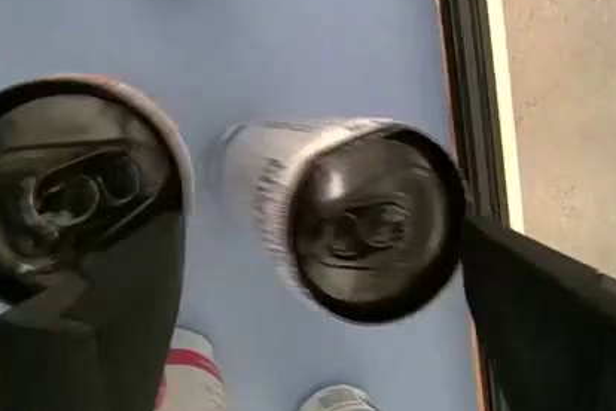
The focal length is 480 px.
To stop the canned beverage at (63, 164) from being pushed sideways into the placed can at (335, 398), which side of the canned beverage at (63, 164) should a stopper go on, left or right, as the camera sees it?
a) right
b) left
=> a
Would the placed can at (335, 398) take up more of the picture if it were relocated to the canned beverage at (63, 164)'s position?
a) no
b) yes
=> b
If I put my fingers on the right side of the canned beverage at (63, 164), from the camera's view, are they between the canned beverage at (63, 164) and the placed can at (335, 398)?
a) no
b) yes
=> b
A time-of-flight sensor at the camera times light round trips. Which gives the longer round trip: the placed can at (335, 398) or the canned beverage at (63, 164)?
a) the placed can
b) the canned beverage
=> a
